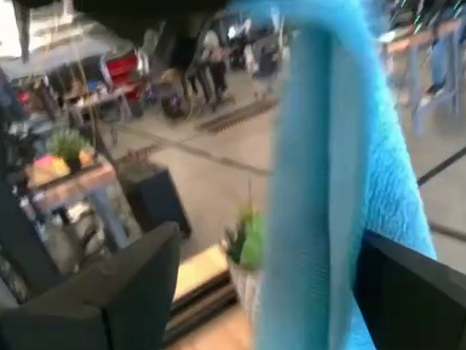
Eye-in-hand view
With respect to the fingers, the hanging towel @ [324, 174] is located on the right.
